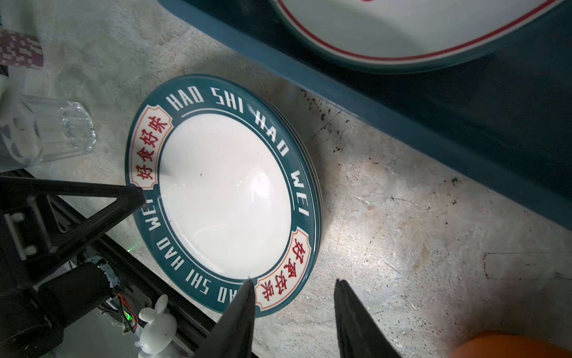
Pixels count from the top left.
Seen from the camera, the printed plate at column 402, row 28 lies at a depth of 11 cm.
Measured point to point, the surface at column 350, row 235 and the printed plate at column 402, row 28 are 14 cm apart.
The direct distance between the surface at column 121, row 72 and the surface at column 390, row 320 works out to 36 cm.
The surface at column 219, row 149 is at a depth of 18 cm.
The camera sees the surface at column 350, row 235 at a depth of 17 cm.
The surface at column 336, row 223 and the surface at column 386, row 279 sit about 6 cm from each other.
